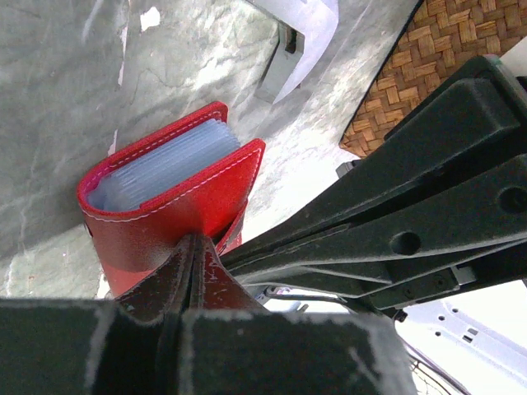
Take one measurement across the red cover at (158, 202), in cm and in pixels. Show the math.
Actual span ~ 7.0 cm
Edge pixels: (89, 231), (260, 160)
Span in pixels = sqrt((260 - 89)**2 + (231 - 160)**2) = 185 px
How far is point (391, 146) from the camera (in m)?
0.127
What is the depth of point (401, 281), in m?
0.154
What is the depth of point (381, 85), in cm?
28.1
